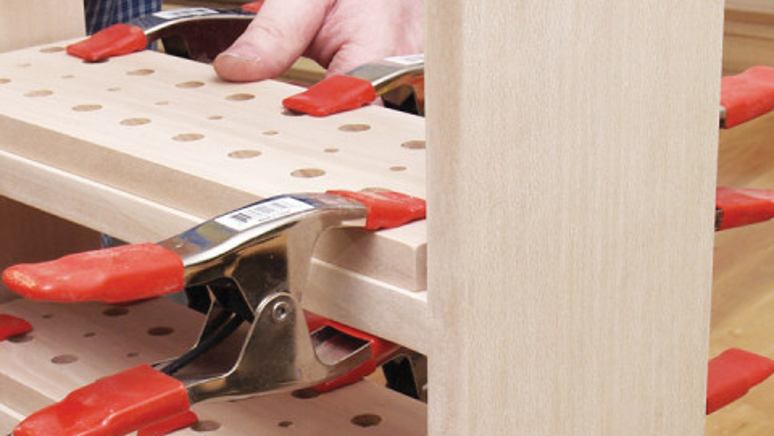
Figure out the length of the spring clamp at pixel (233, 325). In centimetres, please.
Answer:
17.0 cm
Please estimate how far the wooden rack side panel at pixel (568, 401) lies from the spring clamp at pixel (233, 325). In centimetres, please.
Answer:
12.8 cm
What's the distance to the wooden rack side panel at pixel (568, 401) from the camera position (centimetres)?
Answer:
88.7 cm
